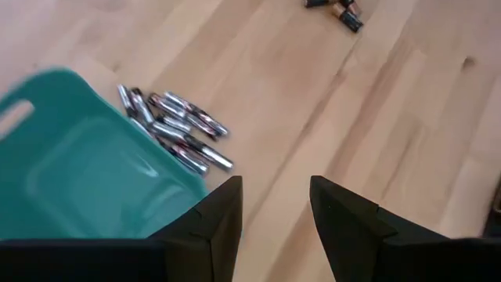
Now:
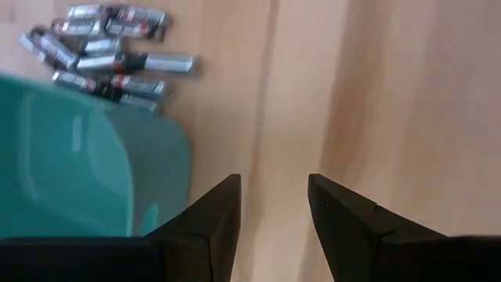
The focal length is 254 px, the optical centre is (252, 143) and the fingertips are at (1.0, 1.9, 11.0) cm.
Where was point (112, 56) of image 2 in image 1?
[181, 134]
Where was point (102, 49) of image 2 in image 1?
[176, 126]
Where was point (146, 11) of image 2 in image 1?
[217, 124]
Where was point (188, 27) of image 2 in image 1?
[235, 143]
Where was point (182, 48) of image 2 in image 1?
[226, 152]
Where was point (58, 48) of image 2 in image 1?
[144, 107]
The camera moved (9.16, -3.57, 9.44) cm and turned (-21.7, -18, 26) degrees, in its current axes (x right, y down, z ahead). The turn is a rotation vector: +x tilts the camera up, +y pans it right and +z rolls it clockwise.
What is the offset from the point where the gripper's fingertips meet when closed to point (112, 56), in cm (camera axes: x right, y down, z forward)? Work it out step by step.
Same point in image 1: (181, 134)
Lens distortion: small
With the camera's turn undone = (181, 134) rotated by (21.7, 18, -26) degrees = (240, 53)
Shift in x = 240 - 112 = 128 px
Pixels from centre = 240 - 252 = -12 px
Depth = (focal length · move right - pixels from centre · move ahead) / shift = (254 · 9.16 - (-12) · 9.44) / 128 = (2326.64 - (-113.28)) / 128 = 2439.92 / 128 = 19.1 cm
Right of the camera ≈ -10.7 cm
Down from the camera ≈ -6.6 cm
Offset = (right, down, depth) - fingertips = (-10.7, -6.6, 19.1) - (1.0, 1.9, 11.0) = (-11.7, -8.5, 8.1) cm
Is that point where the fingertips would close? no
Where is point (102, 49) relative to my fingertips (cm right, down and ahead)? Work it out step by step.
Same point in image 1: (176, 126)
Lens distortion: small
With the camera's turn undone = (176, 126) rotated by (21.7, 18, -26) degrees = (231, 48)
Shift in x = 231 - 102 = 129 px
Pixels from centre = 231 - 252 = -21 px
Depth = (focal length · move right - pixels from centre · move ahead) / shift = (254 · 9.16 - (-21) · 9.44) / 129 = (2326.64 - (-198.24)) / 129 = 2524.88 / 129 = 19.6 cm
Right of the camera = (x - centre x) · depth / focal length = (102 - 252) · 19.6 / 254 = -11.6 cm
Down from the camera = (y - centre y) · depth / focal length = (49 - 143) · 19.6 / 254 = -7.3 cm
Offset = (right, down, depth) - fingertips = (-11.6, -7.3, 19.6) - (1.0, 1.9, 11.0) = (-12.6, -9.2, 8.6) cm
Is that point where the fingertips would close? no
